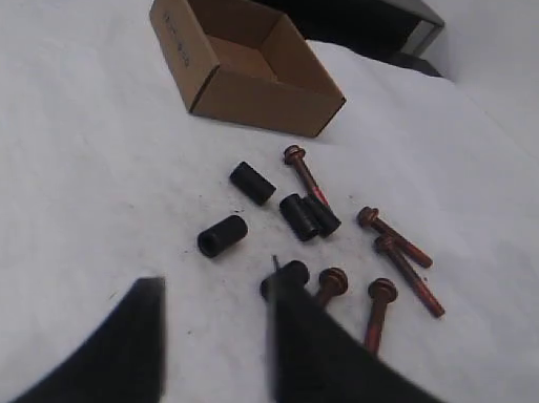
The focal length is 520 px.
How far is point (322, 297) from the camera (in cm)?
33.0
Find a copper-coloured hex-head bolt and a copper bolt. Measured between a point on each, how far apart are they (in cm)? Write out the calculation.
Copper-coloured hex-head bolt: pixel (333, 283), depth ≈ 33.9 cm
Copper bolt: pixel (369, 216), depth ≈ 41.3 cm
Gap across the image ≈ 5.9 cm
Depth gap = 41.3 − 33.9 = 7.4 cm
Total distance = √(gap across the image² + depth gap²) = √(5.9² + 7.4²) = 9.5 cm
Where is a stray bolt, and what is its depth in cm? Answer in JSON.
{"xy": [293, 153], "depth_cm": 42.6}
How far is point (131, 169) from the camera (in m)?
0.33
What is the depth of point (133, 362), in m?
0.08
